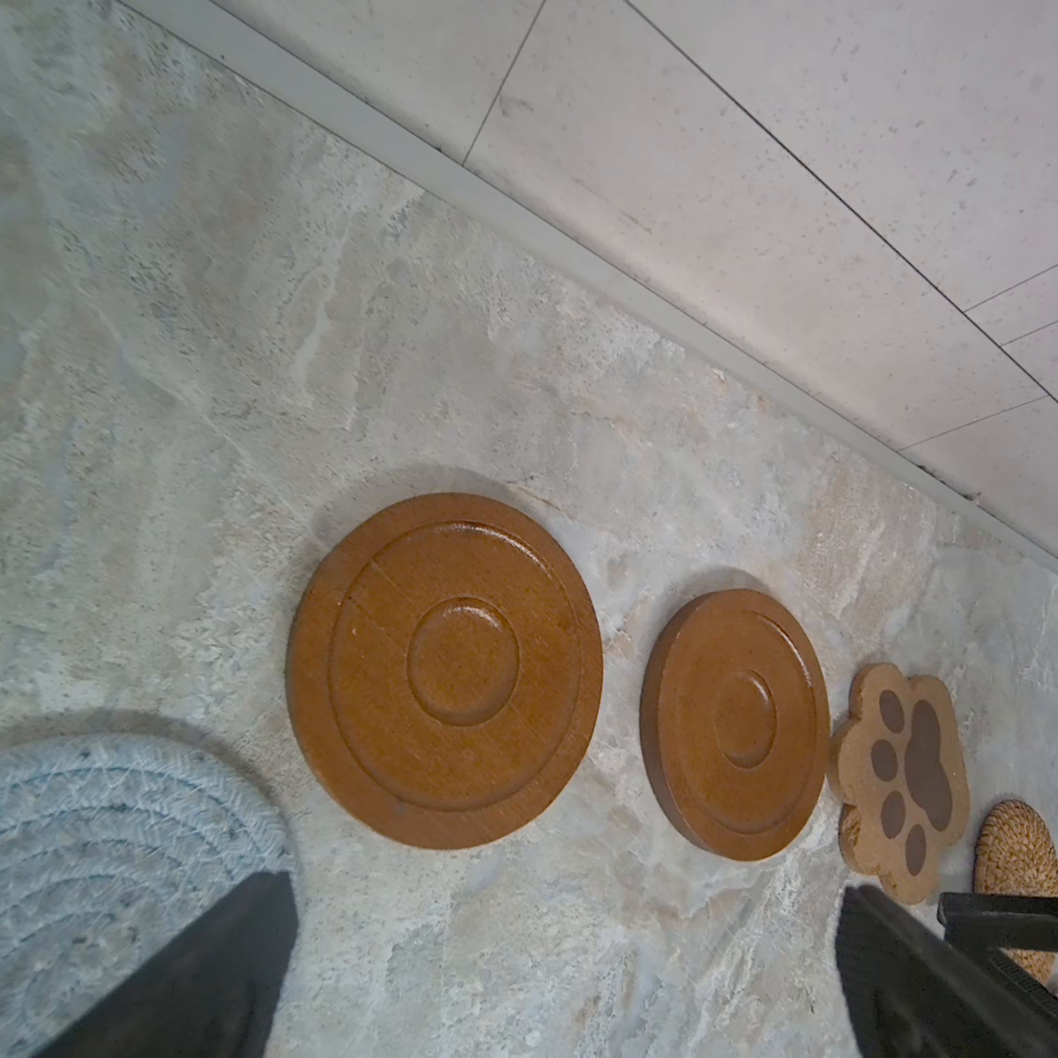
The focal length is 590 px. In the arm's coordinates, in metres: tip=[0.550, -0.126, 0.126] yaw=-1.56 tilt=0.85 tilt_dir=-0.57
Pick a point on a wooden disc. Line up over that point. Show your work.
Wooden disc: pixel (448, 667)
Going straight down, the gripper lands at: (378, 810)
Gap right in the picture ≈ 0.021 m
Gap up in the picture ≈ 0.040 m
Picture right, in the arm's axes = (cos(yaw), sin(yaw)) = (cos(-1.56), sin(-1.56)) = (0.011, -1.000)
Picture up, in the arm's axes = (-sin(yaw), cos(yaw)) = (1.000, 0.011)
Move = gap right · picture right + gap up · picture up = 0.021 · (0.011, -1.000) + 0.040 · (1.000, 0.011) = (0.040, -0.021) m
Goal = tip + move = (0.550, -0.126) + (0.040, -0.021) = (0.590, -0.147) m
Distance to move = √(0.040² + (-0.021)²) = 0.045 m
Already lined up (within 0.02 m)? 0.045 ≥ 0.02, so no
